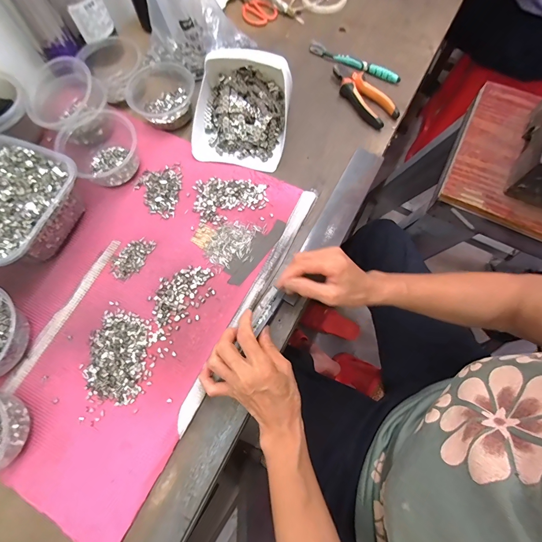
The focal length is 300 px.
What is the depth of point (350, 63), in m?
0.565
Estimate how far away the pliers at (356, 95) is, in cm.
53.9
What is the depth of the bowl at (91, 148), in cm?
47.7
